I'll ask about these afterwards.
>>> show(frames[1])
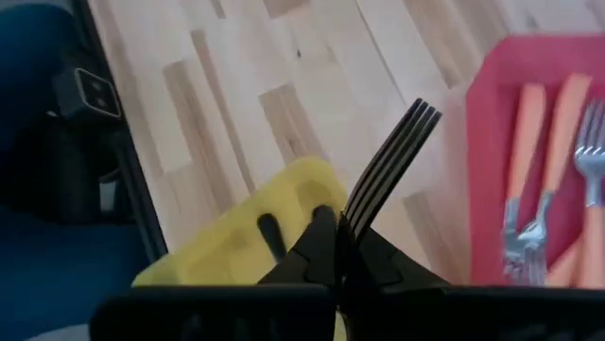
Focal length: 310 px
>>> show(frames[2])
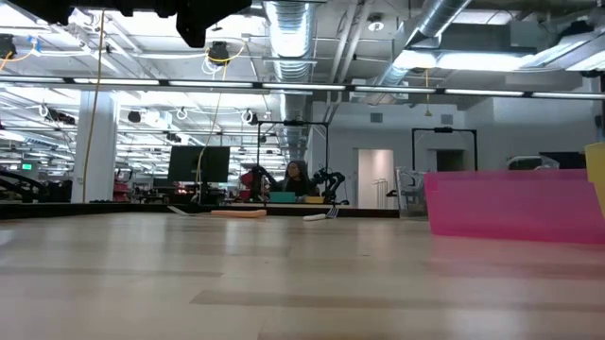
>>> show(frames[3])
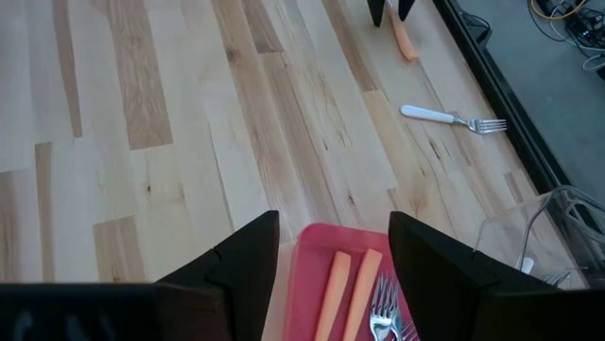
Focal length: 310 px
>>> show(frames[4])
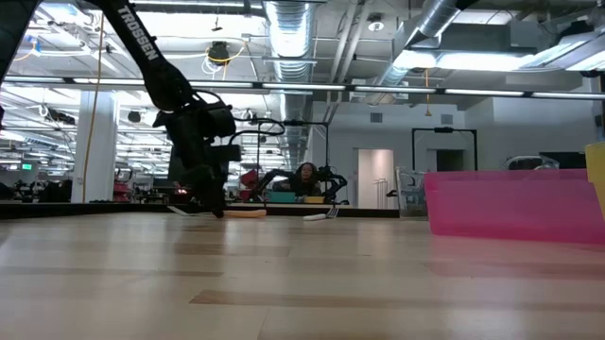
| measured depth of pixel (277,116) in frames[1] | 0.312 m. |
